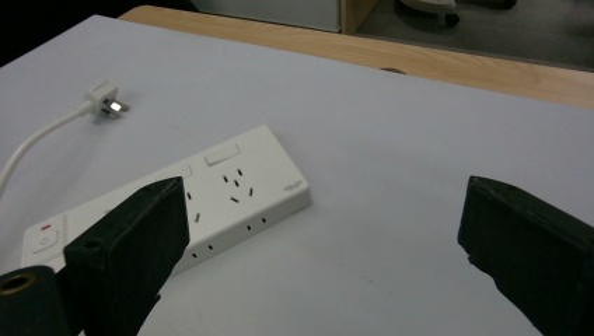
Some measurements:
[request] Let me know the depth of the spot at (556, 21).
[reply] 1.434 m
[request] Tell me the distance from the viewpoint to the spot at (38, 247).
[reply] 0.223 m
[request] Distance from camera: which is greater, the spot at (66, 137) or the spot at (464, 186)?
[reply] The spot at (66, 137)
